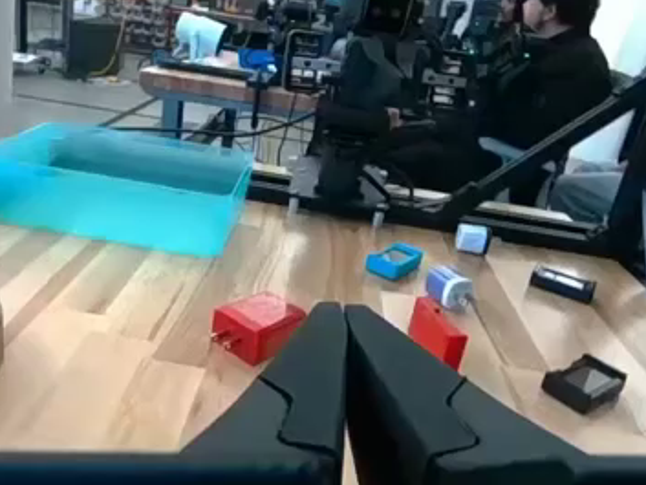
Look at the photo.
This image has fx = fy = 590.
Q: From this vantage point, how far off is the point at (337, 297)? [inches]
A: It's about 18.7 in away.
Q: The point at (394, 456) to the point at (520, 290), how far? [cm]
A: About 50.5 cm apart.
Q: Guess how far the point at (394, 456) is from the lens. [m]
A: The camera is 0.073 m from the point at (394, 456).
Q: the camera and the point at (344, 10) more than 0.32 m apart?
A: Yep.
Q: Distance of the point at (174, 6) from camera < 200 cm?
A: Nope.
